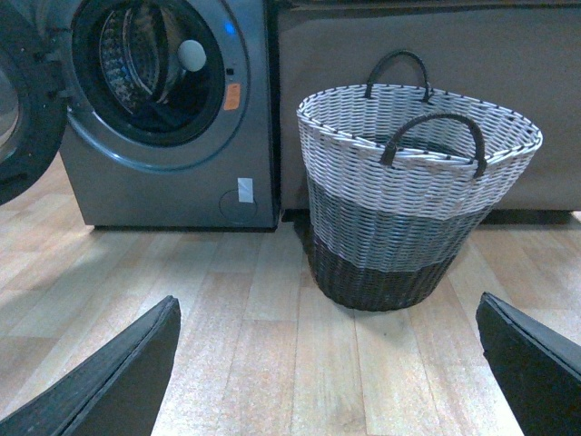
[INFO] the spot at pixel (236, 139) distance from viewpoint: 88.4 cm
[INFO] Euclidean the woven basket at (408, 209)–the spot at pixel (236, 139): 46.7 cm
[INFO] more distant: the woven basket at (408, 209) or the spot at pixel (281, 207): the spot at pixel (281, 207)
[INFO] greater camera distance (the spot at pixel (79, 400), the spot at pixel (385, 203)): the spot at pixel (385, 203)
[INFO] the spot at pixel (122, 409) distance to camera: 7.6 cm
